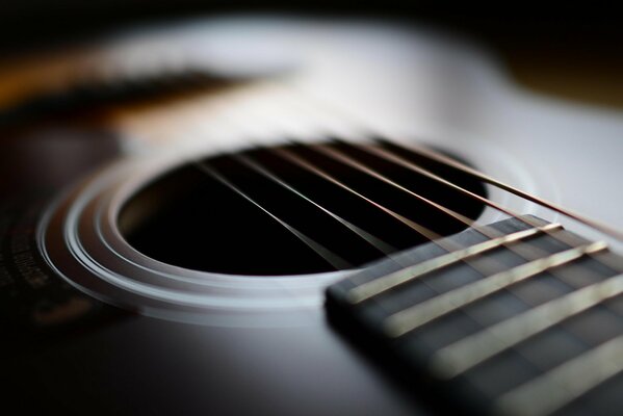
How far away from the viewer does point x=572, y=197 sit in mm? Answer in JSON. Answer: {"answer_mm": 240}
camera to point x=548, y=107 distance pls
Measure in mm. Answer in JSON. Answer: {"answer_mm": 305}
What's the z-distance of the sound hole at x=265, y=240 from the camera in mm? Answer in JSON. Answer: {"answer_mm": 291}
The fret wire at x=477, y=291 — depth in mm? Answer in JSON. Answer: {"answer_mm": 196}
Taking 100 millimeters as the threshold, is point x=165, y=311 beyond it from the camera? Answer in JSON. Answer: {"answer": true}
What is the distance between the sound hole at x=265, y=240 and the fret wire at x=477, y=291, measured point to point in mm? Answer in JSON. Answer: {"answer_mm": 106}
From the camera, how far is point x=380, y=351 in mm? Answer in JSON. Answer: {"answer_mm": 188}
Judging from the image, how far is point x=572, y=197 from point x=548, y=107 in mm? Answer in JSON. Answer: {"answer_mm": 72}
